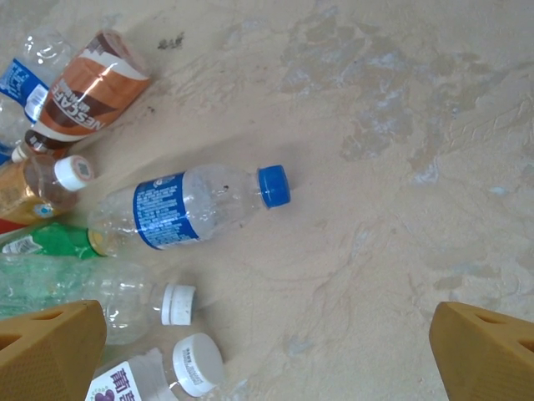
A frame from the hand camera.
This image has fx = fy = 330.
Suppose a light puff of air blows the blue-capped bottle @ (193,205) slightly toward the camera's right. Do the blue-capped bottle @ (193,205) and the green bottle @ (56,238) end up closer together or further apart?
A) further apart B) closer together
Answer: A) further apart
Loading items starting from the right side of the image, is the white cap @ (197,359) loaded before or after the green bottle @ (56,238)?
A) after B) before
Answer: B) before
